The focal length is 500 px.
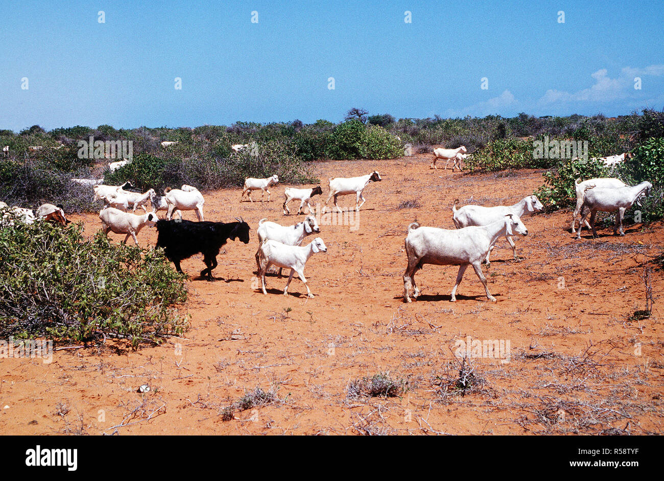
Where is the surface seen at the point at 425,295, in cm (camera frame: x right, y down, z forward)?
(171, 100, 922)

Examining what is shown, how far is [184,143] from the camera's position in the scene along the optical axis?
2888cm

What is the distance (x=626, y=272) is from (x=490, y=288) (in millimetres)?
2349

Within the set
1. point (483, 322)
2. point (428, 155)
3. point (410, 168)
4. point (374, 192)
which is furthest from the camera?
point (428, 155)

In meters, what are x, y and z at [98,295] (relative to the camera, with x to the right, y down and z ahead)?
(-2.87, 0.68, 6.21)

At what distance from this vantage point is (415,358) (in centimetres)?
606

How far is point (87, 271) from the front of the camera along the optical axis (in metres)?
6.52

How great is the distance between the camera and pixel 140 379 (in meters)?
5.44

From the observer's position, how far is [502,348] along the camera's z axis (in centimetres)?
633

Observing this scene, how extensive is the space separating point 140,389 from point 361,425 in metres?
2.33

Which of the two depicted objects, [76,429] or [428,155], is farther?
[428,155]

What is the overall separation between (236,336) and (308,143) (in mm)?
25525

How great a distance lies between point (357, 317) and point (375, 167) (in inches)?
777

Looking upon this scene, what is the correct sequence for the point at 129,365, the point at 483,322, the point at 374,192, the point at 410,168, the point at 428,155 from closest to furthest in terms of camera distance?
the point at 129,365 → the point at 483,322 → the point at 374,192 → the point at 410,168 → the point at 428,155

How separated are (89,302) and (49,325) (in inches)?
22.8

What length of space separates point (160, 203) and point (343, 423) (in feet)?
44.9

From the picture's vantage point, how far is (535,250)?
11.3 metres

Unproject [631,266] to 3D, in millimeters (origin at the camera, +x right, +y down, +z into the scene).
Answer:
(5428, 473, 9148)

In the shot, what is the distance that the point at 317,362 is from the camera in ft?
19.9

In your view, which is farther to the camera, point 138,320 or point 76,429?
point 138,320

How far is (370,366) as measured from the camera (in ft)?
19.2

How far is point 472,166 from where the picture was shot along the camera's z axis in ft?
74.5

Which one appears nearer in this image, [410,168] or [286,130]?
[410,168]
